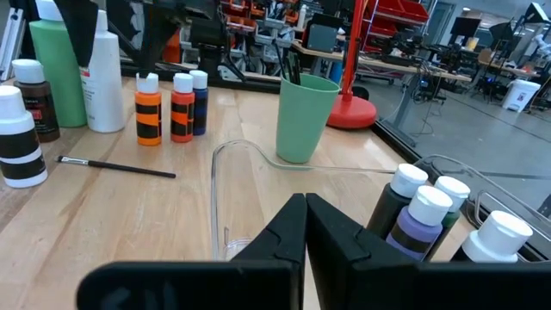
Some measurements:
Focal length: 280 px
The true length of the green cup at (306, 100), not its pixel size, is 13.4 centimetres.
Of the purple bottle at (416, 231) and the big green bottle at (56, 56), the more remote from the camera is the big green bottle.
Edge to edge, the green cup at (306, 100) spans 7.0 centimetres.
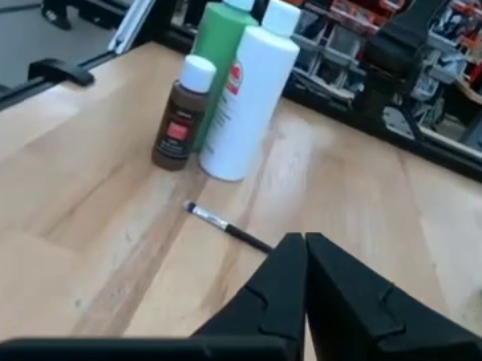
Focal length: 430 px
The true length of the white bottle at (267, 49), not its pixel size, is 16.3 centimetres.
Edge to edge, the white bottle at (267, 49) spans 4.7 centimetres.
